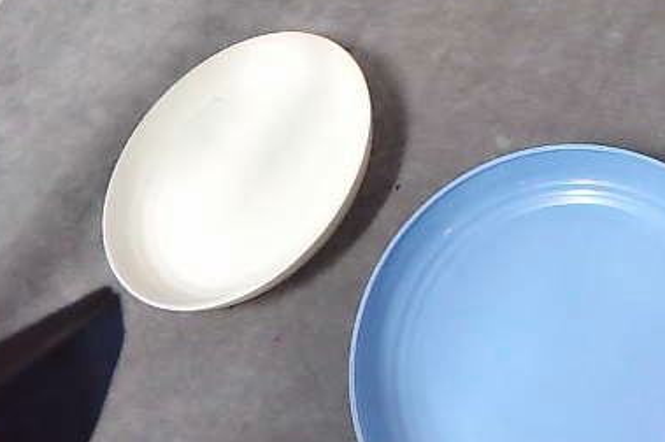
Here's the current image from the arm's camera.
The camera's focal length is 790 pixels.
white plate pixel - [243, 165]
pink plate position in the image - not in this picture
